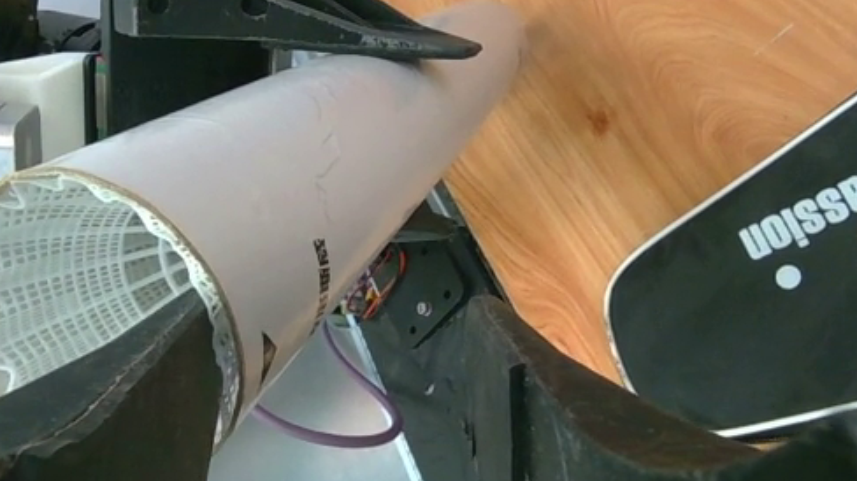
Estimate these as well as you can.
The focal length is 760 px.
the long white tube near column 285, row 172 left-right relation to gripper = left
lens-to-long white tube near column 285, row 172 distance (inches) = 7
